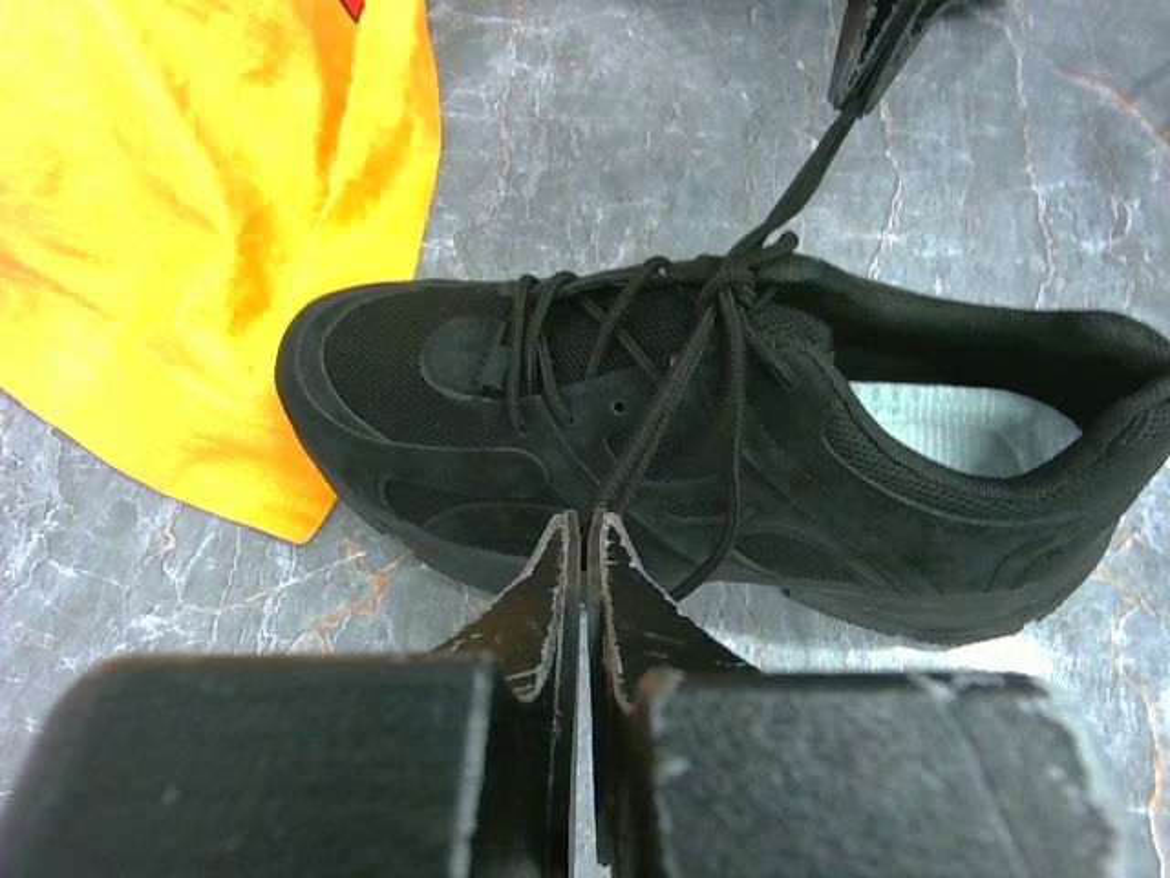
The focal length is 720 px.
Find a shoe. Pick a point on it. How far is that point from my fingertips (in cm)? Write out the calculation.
Where the fingertips would meet: pixel (587, 531), depth ~ 14.9 cm
Shoe: pixel (701, 397), depth ~ 18.7 cm
Ahead = object depth - fingertip depth = 18.7 - 14.9 = 3.8 cm
Right of the fingertips ~ 2.9 cm
Down from the fingertips ~ -3.0 cm
Total distance = sqrt(ahead**2 + right**2 + down**2) = sqrt(3.8**2 + 2.9**2 + (-3.0)**2) = 5.6 cm
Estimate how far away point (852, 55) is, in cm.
21.2
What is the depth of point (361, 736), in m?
0.03
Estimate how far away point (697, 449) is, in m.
0.19
